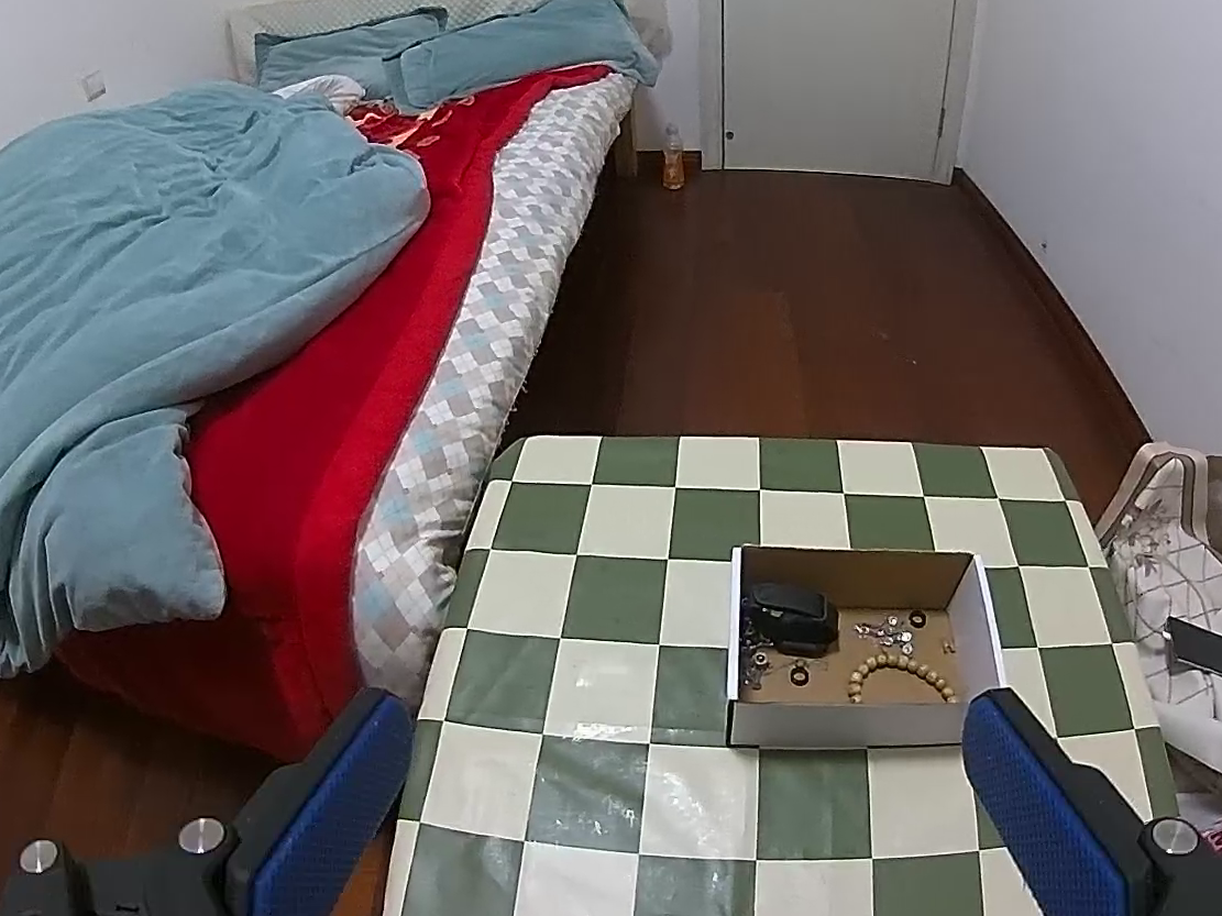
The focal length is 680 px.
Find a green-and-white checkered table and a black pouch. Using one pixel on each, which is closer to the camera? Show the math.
Green-and-white checkered table: at (678, 861), depth: about 37.7 cm
Black pouch: at (793, 614), depth: about 45.0 cm
Compare the depths: 37.7 < 45.0
Closer: green-and-white checkered table
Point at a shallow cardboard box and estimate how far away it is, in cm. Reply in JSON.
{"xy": [982, 632], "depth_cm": 41.9}
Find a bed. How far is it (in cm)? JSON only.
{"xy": [260, 364], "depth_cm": 61.5}
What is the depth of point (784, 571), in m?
0.472
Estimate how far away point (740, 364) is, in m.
1.424
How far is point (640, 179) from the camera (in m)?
2.155
